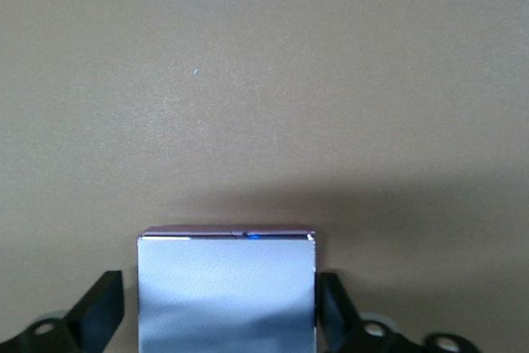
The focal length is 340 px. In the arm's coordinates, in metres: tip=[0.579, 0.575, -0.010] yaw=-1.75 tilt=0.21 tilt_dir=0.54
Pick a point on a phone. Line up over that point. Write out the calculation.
Phone: pixel (225, 297)
Spot straight below the gripper: (225, 282)
Gap right in the image: about 0.006 m
Gap up in the image: about 0.003 m
Image right, in the arm's axes = (cos(yaw), sin(yaw)) = (cos(-1.75), sin(-1.75)) = (-0.178, -0.984)
Image up, in the arm's axes = (-sin(yaw), cos(yaw)) = (0.984, -0.178)
Move = gap right * image right + gap up * image up = 0.006 * (-0.178, -0.984) + 0.003 * (0.984, -0.178) = (0.002, -0.006) m
Target = tip + move = (0.579, 0.575) + (0.002, -0.006) = (0.581, 0.569) m
Distance to move = sqrt(0.002^2 + (-0.006)^2) = 0.006 m
Lined up before moving (within 0.02 m)? 0.006 < 0.02, so yes
